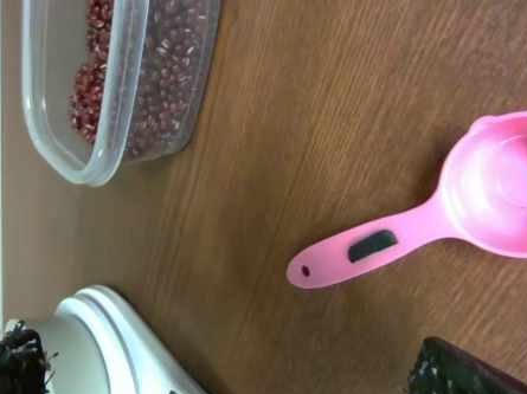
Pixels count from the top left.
The Euclidean distance from the gripper fingertips to the pink scoop is 118 millimeters.
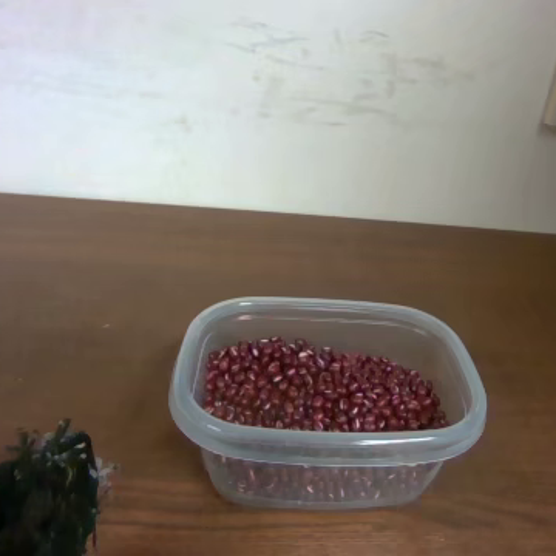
The Euclidean distance from the gripper fingertips to the bowl @ (x=305, y=470) is 159 millimeters.
